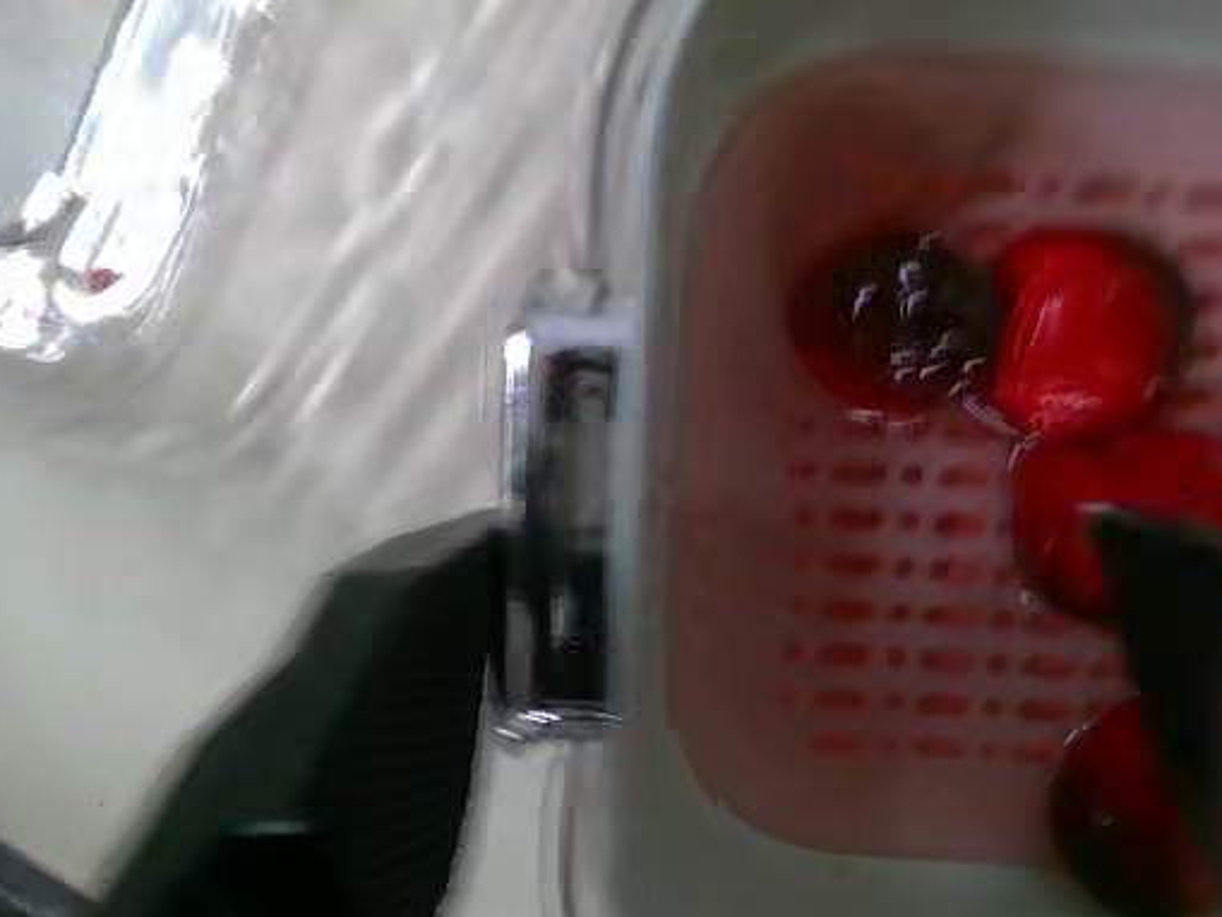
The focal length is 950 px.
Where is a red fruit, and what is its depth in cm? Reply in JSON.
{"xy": [1088, 358], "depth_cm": 14.1}
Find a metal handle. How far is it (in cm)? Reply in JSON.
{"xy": [560, 354], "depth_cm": 9.2}
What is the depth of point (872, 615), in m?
0.156
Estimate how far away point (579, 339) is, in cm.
9.3
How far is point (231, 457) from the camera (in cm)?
16.6
